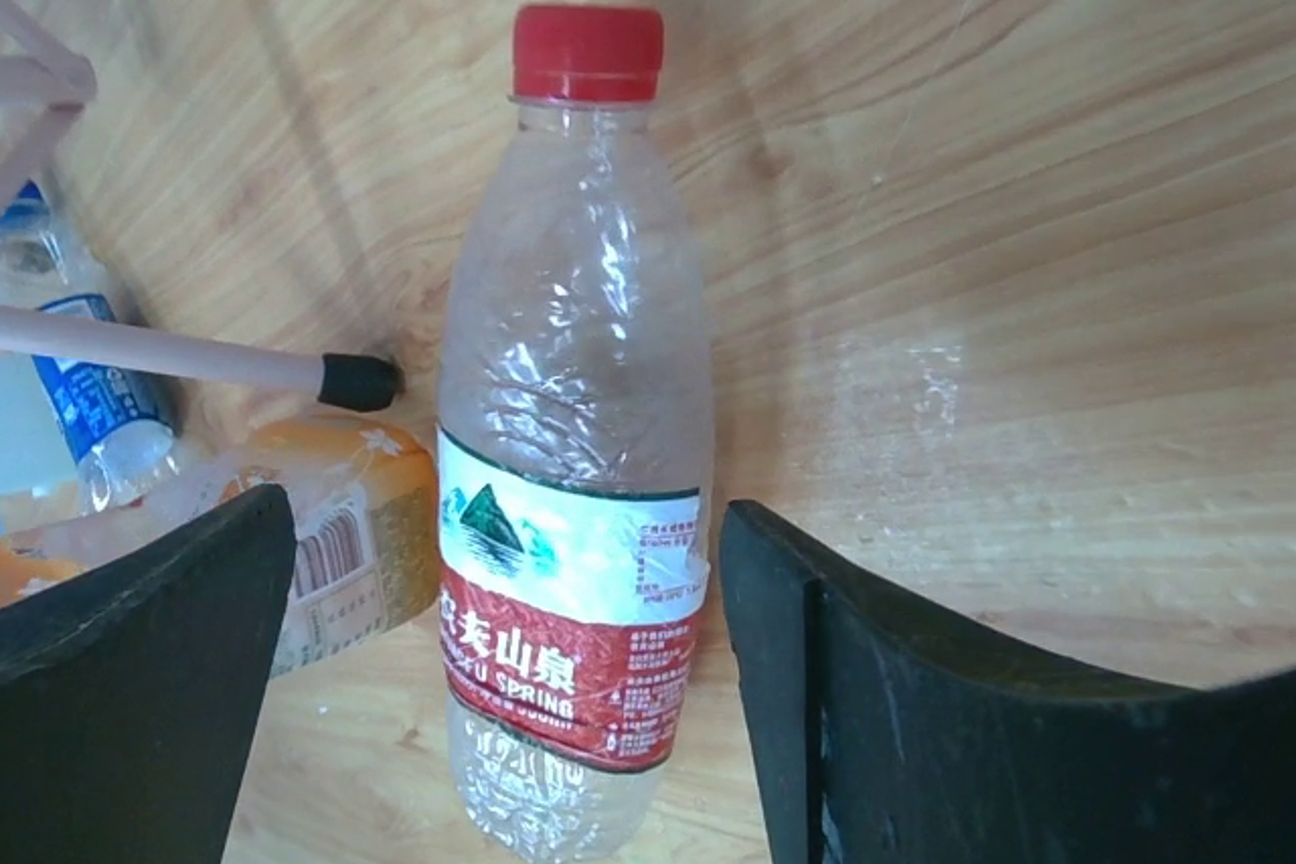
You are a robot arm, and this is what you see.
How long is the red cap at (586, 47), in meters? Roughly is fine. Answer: It measures roughly 0.03 meters.
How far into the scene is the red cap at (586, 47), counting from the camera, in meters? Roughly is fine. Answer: 0.17 meters or so.
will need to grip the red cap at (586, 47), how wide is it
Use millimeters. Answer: It measures about 17 millimeters.
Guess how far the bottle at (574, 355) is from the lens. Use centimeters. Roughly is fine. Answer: 19 centimeters or so.
